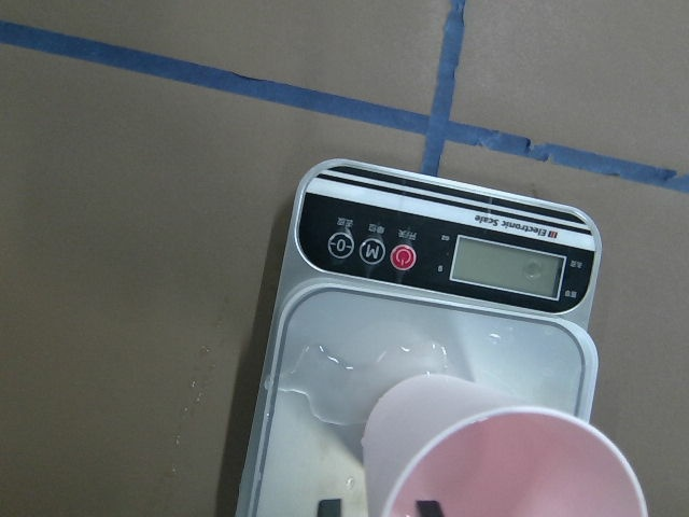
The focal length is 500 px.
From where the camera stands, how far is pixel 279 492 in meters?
0.211

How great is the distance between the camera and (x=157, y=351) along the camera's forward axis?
23.7 centimetres

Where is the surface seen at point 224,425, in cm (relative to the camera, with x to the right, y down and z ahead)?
(-5.8, 7.9, 24.2)

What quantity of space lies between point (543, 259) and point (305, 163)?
0.401 feet

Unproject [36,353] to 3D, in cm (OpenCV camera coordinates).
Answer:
(-14.3, 4.3, 23.1)

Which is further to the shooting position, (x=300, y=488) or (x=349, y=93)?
(x=349, y=93)

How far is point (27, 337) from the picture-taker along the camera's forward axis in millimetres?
230

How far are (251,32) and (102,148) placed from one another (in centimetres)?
8.8

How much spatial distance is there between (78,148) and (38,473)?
0.501 feet

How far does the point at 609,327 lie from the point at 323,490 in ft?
0.555

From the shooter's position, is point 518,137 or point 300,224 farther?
point 518,137

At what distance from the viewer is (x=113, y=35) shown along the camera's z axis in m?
0.232

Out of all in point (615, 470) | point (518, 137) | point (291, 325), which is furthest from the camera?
point (518, 137)

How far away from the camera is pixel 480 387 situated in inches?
8.16

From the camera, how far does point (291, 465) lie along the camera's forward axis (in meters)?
0.211

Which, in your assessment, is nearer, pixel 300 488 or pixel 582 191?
pixel 300 488

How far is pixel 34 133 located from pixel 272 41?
0.118 m

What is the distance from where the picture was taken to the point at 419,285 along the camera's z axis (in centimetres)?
23.0

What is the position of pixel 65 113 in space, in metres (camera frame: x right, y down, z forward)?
(-0.129, -0.068, 0.230)

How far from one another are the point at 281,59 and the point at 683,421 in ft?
0.931

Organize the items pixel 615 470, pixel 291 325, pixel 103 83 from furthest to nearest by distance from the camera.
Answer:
1. pixel 103 83
2. pixel 291 325
3. pixel 615 470

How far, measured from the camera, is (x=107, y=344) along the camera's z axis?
0.235 m

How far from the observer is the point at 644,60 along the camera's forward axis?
0.262 meters
